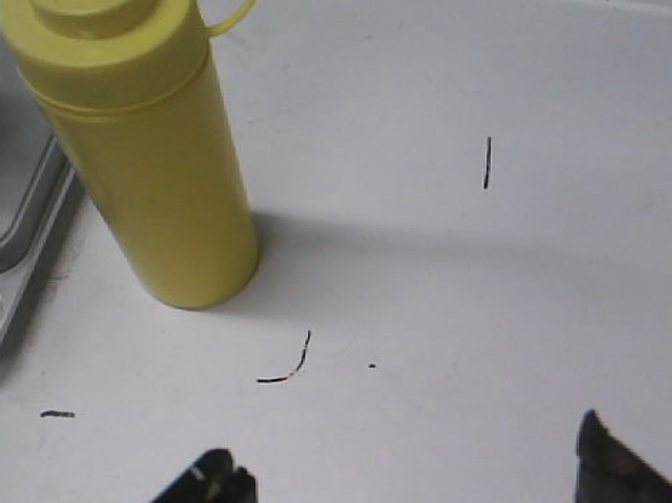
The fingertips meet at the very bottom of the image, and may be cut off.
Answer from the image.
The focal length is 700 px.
To line the hand up with the bottle at [112, 52], how far left or right, and how far up or down, in centimetres? Tell me briefly. Answer: That's 9.2 centimetres to the left and 6.7 centimetres up.
Along the direction of approach, how far does the bottle at [112, 52] lie ahead of the tips, in centimetres? Tell me briefly. Answer: Estimated 13.2 centimetres.
